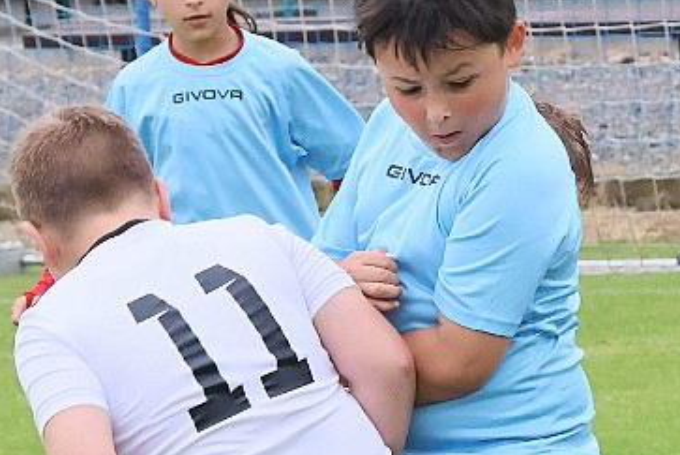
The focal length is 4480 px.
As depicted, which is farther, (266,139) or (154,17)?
(154,17)

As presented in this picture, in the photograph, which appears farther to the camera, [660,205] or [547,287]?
[660,205]

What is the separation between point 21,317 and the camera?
5.55 meters

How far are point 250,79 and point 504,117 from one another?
13.3ft

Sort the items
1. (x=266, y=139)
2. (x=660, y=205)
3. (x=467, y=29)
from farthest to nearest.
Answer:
(x=660, y=205)
(x=266, y=139)
(x=467, y=29)

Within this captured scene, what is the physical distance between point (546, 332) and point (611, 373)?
7591 mm

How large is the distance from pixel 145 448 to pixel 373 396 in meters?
0.34

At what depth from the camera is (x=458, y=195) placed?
550cm

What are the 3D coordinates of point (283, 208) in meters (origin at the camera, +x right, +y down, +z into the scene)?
(-0.12, -0.04, 9.57)

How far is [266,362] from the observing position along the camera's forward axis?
522cm

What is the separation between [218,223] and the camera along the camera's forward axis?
5.48 metres

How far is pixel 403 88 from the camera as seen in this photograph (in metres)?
5.41

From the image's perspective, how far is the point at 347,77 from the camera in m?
21.3

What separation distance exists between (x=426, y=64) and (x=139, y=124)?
434 centimetres

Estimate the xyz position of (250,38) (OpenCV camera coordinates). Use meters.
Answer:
(-0.20, -0.41, 9.75)

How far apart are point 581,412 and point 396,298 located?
301 millimetres

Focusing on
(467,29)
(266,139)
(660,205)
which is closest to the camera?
(467,29)

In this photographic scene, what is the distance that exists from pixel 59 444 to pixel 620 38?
15.7 m

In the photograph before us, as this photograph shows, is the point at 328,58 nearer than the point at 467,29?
No

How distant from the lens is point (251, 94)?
9545 mm

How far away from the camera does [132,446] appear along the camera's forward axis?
5.18 m

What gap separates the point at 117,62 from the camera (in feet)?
68.8

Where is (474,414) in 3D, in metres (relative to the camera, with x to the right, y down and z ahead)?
(0.17, 0.23, 5.54)
